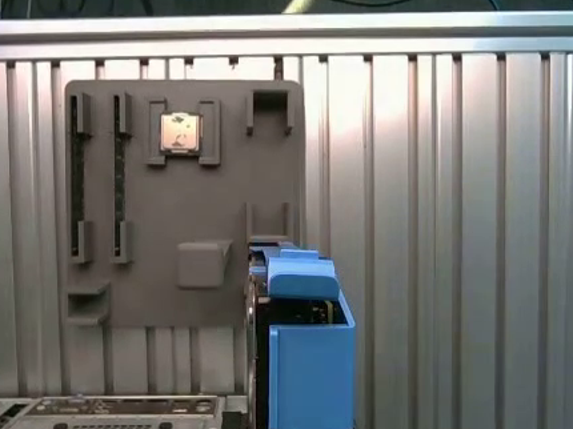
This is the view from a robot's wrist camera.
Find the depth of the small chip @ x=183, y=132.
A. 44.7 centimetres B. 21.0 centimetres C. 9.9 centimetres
A.
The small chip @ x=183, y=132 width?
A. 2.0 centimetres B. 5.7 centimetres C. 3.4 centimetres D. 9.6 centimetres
C.
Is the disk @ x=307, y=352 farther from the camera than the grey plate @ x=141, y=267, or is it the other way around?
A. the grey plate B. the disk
A.
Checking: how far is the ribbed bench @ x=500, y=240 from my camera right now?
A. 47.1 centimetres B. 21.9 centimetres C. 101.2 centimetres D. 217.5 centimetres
A.
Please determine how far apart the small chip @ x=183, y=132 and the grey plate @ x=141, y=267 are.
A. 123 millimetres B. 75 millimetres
A.
